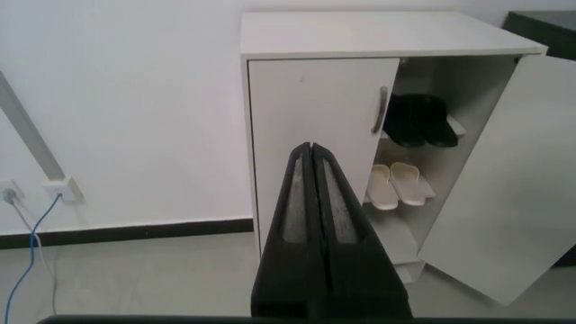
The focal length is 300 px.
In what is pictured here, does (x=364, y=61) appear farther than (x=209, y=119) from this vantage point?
No

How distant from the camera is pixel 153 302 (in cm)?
103.9

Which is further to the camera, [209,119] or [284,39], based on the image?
[209,119]

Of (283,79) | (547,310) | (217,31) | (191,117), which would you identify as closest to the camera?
(283,79)

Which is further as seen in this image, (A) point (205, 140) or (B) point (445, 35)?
(A) point (205, 140)

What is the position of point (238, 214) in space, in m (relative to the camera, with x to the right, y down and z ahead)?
(-0.192, 0.197, 1.190)

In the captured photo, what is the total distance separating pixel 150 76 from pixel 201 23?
0.674 feet

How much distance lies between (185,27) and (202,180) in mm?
512

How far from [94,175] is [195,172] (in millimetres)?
331

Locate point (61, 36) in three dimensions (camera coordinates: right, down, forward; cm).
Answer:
(-55.2, -31.8, 71.7)

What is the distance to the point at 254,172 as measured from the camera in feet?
2.046

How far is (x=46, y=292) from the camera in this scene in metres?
1.053

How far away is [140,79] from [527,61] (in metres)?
0.901

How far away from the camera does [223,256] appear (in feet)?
3.821

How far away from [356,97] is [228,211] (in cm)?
78.0

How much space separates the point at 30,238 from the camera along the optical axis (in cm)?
113.6

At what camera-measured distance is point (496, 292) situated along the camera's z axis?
35.14 inches

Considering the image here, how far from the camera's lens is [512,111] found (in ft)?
2.053

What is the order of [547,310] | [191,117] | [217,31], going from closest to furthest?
[217,31] < [191,117] < [547,310]

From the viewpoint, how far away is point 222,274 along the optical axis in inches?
43.81

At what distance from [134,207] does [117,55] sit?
0.574 meters

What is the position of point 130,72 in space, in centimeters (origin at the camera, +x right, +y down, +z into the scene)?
(-42.0, -25.1, 78.7)

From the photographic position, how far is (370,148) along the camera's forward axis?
2.122 ft
